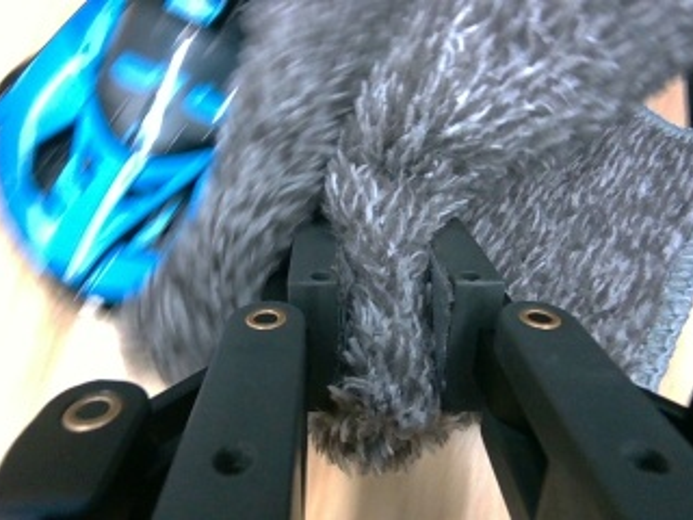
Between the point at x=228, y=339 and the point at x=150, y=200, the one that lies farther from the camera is the point at x=150, y=200.
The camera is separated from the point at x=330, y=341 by 83 millimeters.
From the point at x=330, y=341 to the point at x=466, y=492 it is 52 millimeters.
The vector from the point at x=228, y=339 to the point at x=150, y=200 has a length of 51 millimeters.
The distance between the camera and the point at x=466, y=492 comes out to 103 millimeters.
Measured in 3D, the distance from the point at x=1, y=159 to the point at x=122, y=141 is 29 millimeters.
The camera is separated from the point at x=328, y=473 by 92 millimeters.
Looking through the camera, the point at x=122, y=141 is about 111 millimeters away.
